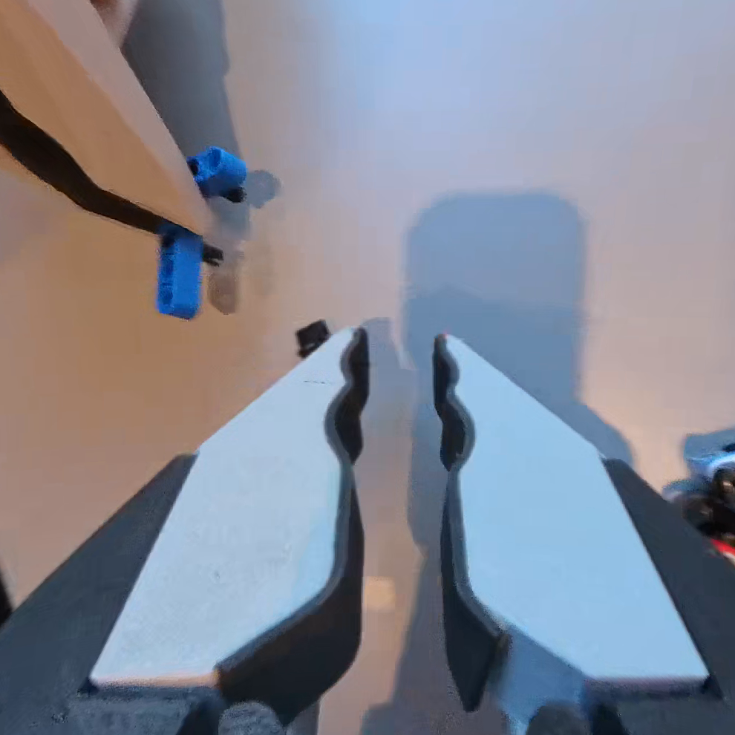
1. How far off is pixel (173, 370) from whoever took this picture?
The distance from the camera to pixel (173, 370) is 0.190 m.
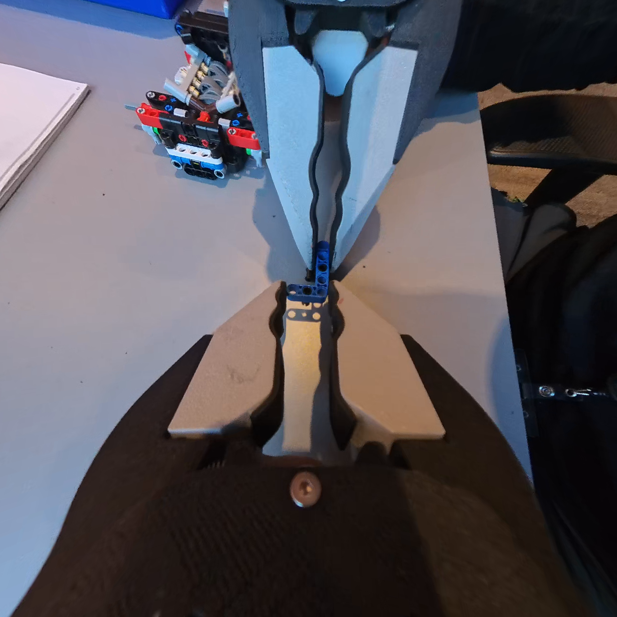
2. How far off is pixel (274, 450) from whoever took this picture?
The distance from the camera to pixel (274, 450) is 0.144 m.
